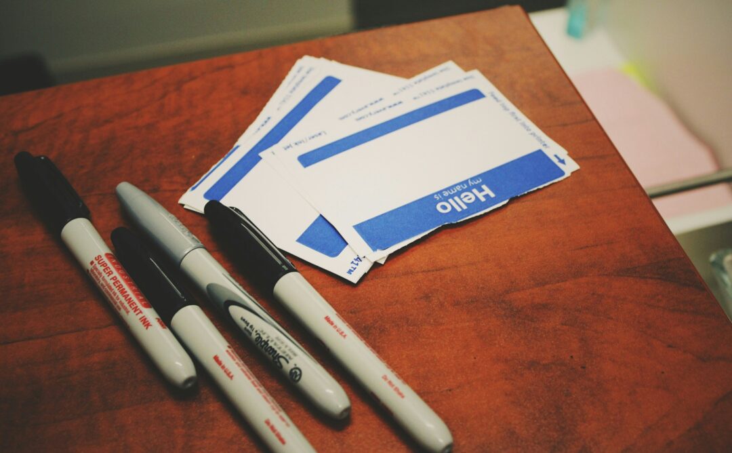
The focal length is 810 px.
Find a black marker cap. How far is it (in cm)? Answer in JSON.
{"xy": [150, 275], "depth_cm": 30.2}
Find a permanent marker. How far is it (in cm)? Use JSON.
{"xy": [236, 303], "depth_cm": 29.5}
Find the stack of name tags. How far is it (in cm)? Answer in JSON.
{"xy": [375, 162], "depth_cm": 35.3}
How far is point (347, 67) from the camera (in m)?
0.395
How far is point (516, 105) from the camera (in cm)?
37.7
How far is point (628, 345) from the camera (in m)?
0.295
